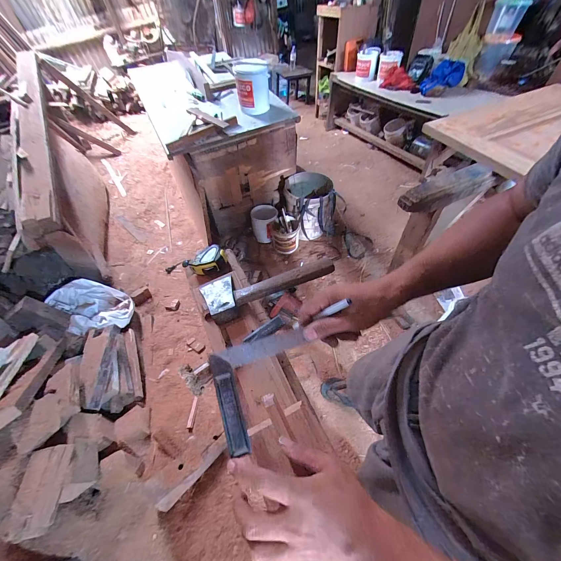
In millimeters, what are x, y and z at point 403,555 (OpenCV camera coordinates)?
(115, 259, 247)

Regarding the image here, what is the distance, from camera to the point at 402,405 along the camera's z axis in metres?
0.342

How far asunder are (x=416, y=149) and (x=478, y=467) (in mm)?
2283

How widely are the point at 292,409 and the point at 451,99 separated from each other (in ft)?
6.856

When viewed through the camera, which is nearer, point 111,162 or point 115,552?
point 115,552

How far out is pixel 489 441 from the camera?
21.6cm

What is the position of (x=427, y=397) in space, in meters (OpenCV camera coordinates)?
(0.158, 0.126, 0.282)

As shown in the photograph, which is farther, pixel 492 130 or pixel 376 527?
pixel 492 130

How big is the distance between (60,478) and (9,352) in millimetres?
490

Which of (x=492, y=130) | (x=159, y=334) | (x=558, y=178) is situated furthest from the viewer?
(x=159, y=334)

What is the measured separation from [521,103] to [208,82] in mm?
1471

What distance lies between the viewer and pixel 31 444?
708mm

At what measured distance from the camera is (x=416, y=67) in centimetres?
171.6

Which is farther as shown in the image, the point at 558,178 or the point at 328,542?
the point at 328,542

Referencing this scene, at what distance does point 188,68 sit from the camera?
149.4 centimetres

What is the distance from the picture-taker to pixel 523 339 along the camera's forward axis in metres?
0.202

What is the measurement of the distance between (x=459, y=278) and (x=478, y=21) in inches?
75.23

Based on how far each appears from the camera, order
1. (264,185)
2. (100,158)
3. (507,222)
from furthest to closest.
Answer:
1. (100,158)
2. (264,185)
3. (507,222)

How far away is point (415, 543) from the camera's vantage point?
0.252 m

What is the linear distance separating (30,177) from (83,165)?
2.590ft

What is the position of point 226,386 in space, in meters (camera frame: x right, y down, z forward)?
(-0.070, 0.139, 0.344)

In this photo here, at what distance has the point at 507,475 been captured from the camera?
199 mm

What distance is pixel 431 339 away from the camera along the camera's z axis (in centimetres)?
32.6
